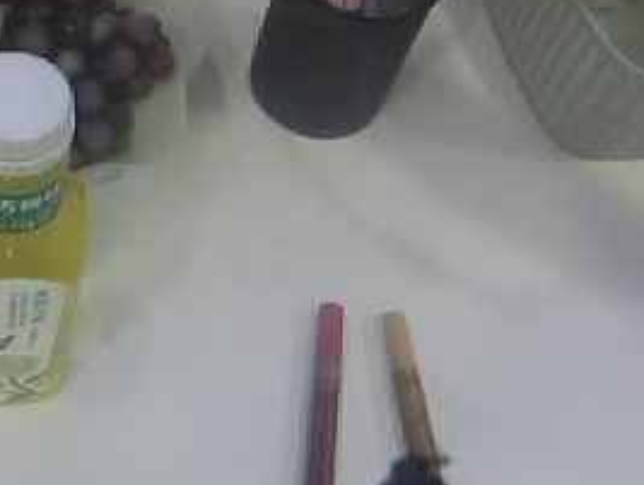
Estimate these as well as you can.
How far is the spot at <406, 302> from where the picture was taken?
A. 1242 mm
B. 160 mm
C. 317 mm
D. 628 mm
D
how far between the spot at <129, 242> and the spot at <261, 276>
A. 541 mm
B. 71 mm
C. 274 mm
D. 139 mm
B
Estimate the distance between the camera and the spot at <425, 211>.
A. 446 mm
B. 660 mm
B
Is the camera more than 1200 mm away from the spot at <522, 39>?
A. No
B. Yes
A
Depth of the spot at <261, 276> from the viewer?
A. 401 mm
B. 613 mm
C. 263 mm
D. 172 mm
B
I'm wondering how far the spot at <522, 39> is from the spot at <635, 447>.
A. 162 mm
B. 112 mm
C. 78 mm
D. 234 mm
D
